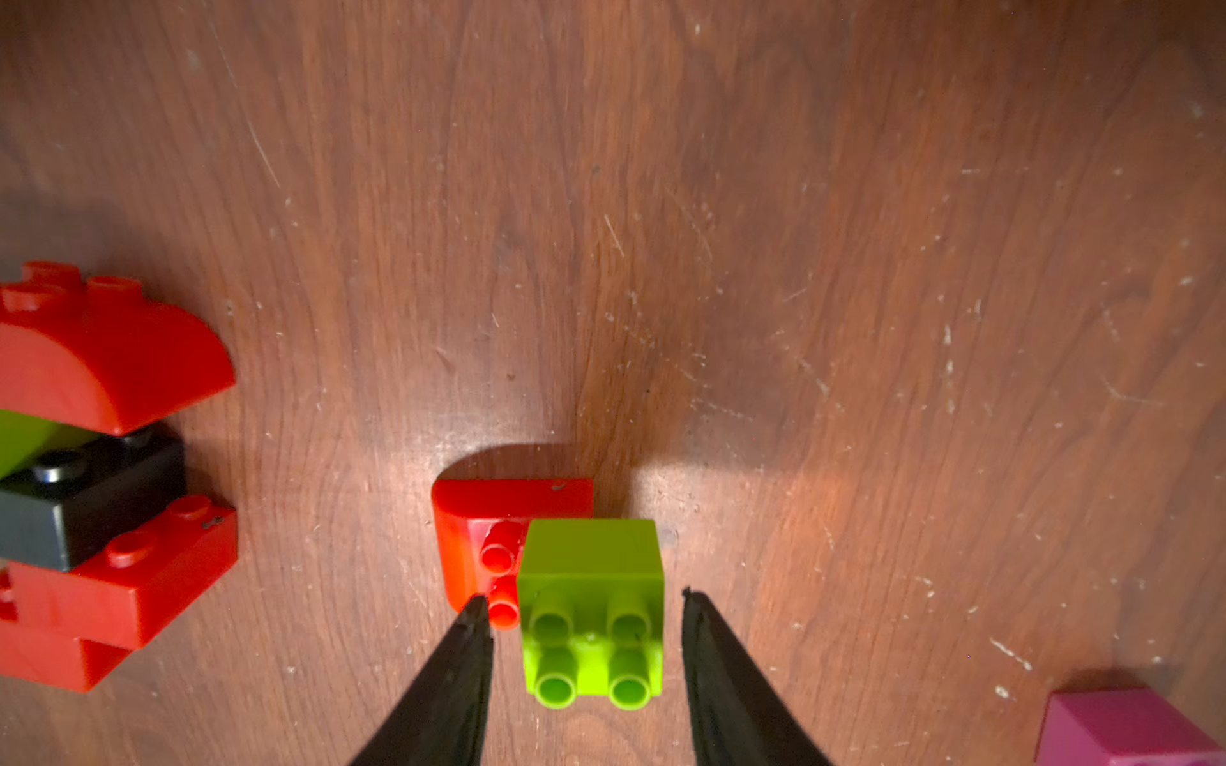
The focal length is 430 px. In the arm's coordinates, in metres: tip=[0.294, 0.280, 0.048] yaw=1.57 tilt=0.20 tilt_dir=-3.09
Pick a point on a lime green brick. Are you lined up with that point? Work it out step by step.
Lime green brick: at (590, 597)
Where the gripper would land: (594, 621)
Error right in the image ≈ -0.001 m
Error up in the image ≈ 0.010 m
Image right, in the arm's axes = (cos(yaw), sin(yaw)) = (cos(1.57), sin(1.57)) = (0.001, 1.000)
Image up, in the arm's axes = (-sin(yaw), cos(yaw)) = (-1.000, 0.001)
Move = error right · image right + error up · image up = -0.001 · (0.001, 1.000) + 0.010 · (-1.000, 0.001) = (-0.010, -0.001) m
Target = tip + move = (0.294, 0.280) + (-0.010, -0.001) = (0.284, 0.279) m
Length of the move = √((-0.010)² + (-0.001)²) = 0.010 m
Lined up (within 0.02 m)? 0.010 < 0.02, so yes
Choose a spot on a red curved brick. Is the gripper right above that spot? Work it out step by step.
Red curved brick: at (477, 525)
Where the gripper would land: (594, 621)
Error right in the image ≈ -0.031 m
Error up in the image ≈ 0.008 m
Image right, in the arm's axes = (cos(yaw), sin(yaw)) = (cos(1.57), sin(1.57)) = (0.001, 1.000)
Image up, in the arm's axes = (-sin(yaw), cos(yaw)) = (-1.000, 0.001)
Move = error right · image right + error up · image up = -0.031 · (0.001, 1.000) + 0.008 · (-1.000, 0.001) = (-0.008, -0.031) m
Target = tip + move = (0.294, 0.280) + (-0.008, -0.031) = (0.286, 0.249) m
Length of the move = √((-0.008)² + (-0.031)²) = 0.032 m
Lined up (within 0.02 m)? 0.032 ≥ 0.02, so no
